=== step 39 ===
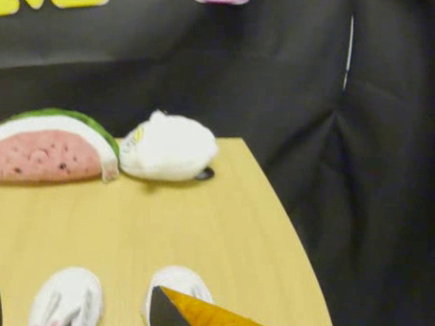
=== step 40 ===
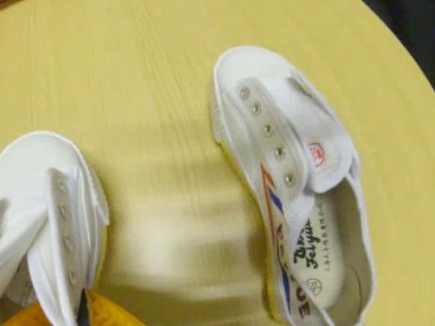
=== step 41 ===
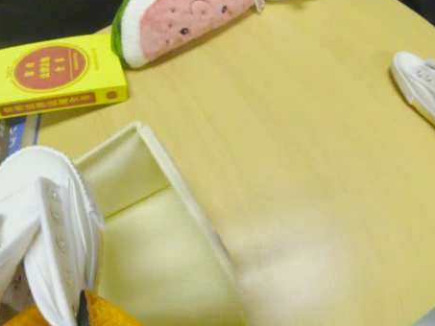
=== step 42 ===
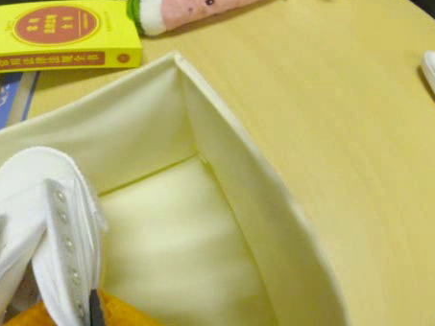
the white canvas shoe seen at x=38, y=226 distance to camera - 11.4 cm
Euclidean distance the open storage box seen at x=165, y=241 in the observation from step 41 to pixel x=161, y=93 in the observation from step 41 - 27.6 cm
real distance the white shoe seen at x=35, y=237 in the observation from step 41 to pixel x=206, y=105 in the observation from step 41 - 38.5 cm
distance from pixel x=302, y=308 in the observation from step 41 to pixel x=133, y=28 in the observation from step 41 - 50.8 cm
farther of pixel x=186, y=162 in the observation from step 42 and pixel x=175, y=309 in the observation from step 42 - pixel x=186, y=162 in the observation from step 42
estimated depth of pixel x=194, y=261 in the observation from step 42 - 27.6 cm
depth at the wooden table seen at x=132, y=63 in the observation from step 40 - 28.7 cm
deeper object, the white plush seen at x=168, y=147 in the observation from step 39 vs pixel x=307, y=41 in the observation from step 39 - pixel x=307, y=41 in the observation from step 39
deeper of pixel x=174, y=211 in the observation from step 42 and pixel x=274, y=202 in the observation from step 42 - pixel x=174, y=211 in the observation from step 42
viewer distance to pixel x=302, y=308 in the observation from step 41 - 30.3 cm
